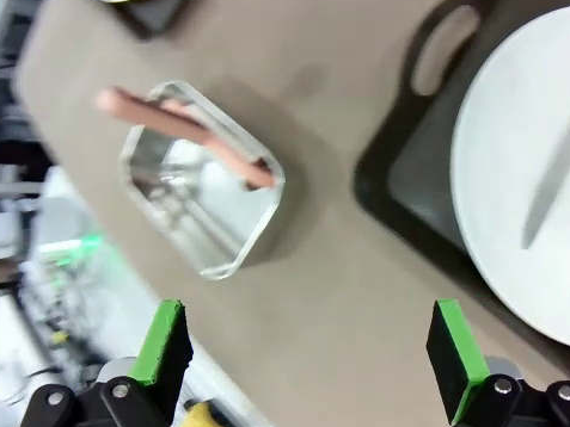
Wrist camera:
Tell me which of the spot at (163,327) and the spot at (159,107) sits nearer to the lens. Comparing the spot at (163,327) and the spot at (159,107), the smaller distance from the camera belongs to the spot at (163,327).
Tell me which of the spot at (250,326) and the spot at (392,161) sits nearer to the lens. Comparing the spot at (250,326) and the spot at (392,161), the smaller distance from the camera belongs to the spot at (392,161).
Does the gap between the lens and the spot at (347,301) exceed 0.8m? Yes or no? no
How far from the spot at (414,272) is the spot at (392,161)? A straight line from the spot at (392,161) to the spot at (414,272) would be 0.09m long.
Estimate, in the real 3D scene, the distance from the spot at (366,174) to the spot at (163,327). As the crow flies, the spot at (366,174) to the spot at (163,327) is 0.25m.
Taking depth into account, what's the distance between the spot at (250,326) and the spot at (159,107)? A straight line from the spot at (250,326) to the spot at (159,107) would be 0.23m long.
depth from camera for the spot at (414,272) The distance between the lens and the spot at (414,272) is 0.34m.
